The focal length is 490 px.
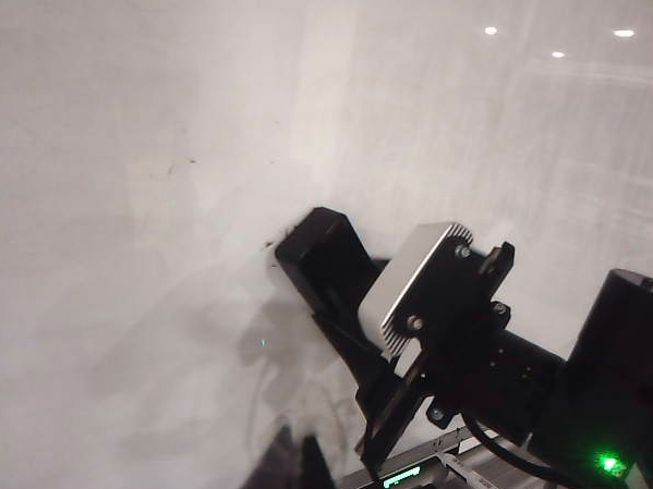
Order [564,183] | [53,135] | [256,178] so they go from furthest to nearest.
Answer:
[564,183]
[256,178]
[53,135]

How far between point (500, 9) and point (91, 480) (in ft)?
1.36

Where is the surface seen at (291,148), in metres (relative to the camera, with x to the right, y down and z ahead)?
(-0.021, -0.058, 0.301)

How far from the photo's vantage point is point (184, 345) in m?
0.31

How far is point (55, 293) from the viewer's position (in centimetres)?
25.6

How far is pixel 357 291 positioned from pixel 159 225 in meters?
0.13

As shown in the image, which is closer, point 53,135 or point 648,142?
point 53,135

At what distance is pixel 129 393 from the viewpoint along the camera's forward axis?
29.8 cm

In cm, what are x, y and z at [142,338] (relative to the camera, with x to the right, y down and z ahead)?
(-10.6, 5.4, 29.0)

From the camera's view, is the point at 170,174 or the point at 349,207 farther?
the point at 349,207

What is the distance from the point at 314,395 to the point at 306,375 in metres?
0.02

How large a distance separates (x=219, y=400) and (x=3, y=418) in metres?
0.12

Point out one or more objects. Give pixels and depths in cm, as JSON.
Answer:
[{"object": "black eraser", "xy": [315, 248], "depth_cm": 30.3}, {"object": "whiteboard", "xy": [146, 145], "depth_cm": 25.5}]

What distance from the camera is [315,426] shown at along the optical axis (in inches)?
15.84

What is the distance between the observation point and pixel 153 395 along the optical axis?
0.31m

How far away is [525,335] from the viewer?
0.54 metres

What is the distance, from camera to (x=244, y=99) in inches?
10.80

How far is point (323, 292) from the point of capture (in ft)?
1.04
